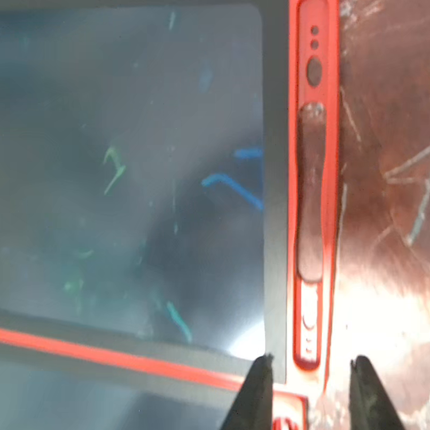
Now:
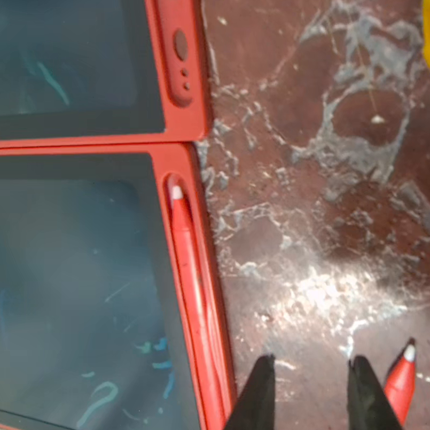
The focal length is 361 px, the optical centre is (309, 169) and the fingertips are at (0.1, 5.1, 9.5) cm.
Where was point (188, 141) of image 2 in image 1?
[305, 397]
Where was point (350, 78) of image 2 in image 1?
out of view
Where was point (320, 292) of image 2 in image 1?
out of view
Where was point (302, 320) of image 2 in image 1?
out of view
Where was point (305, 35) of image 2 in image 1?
[423, 339]
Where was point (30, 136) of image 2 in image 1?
[143, 355]
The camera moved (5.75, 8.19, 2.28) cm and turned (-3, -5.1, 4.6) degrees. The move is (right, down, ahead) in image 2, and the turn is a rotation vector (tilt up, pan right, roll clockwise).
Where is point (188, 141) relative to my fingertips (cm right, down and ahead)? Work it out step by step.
Same point in image 1: (305, 397)
Lens distortion: small, but non-square pixels can throw off triangulation
Estimated depth ≈ 12.3 cm
Right of the camera = (x - centre x) * depth / focal length = (188 - 309) * 12.3 / 361 = -4.1 cm
Down from the camera = (y - centre y) * depth / focal length = (141 - 169) * 12.3 / 361 = -1.0 cm
Offset = (right, down, depth) - fingertips = (-4.1, -1.0, 12.3) - (0.1, 5.1, 9.5) = (-4.2, -6.1, 2.8) cm
Between the fingers? no
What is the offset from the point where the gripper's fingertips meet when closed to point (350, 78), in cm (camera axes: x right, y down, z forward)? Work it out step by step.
Same point in image 1: out of view, so can't triangulate
Estimated depth ≈ 10.3 cm
Right of the camera ≈ 1.2 cm
Down from the camera ≈ -2.4 cm
Offset = (right, down, depth) - fingertips = (1.2, -2.4, 10.3) - (0.1, 5.1, 9.5) = (1.1, -7.5, 0.8) cm
Between the fingers? no
